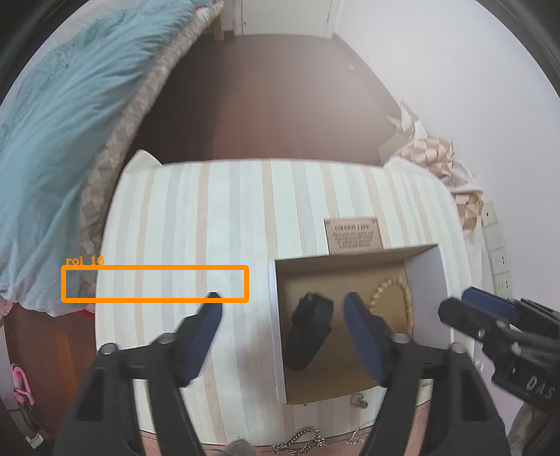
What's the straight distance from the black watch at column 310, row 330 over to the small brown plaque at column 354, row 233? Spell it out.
Five inches
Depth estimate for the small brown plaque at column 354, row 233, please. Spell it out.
Ten inches
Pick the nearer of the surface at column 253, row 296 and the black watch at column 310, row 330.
The black watch at column 310, row 330
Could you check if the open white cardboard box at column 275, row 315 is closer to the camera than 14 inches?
Yes
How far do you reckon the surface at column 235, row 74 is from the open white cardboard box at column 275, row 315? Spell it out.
Fifty-seven inches
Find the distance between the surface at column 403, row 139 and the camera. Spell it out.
Twenty-six inches
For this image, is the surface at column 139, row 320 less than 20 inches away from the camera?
Yes
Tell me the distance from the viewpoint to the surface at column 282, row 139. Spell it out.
Thirty-five inches
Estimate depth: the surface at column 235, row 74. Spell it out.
Forty-one inches
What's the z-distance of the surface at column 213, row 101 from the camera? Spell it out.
Thirty-seven inches
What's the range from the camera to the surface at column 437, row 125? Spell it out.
Twenty-seven inches
